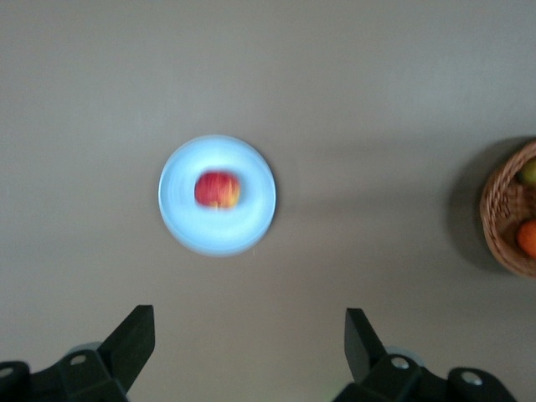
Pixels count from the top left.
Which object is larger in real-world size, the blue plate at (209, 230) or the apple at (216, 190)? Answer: The blue plate.
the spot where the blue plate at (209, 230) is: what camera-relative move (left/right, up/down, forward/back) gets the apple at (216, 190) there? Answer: 27 mm left, then 67 mm down, then 89 mm forward.
